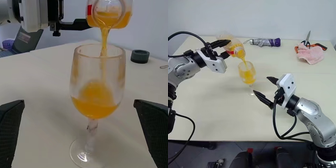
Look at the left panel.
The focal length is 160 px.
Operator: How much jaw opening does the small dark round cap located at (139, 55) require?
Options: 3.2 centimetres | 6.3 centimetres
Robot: 6.3 centimetres
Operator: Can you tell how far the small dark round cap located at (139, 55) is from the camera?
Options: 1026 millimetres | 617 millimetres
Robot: 617 millimetres
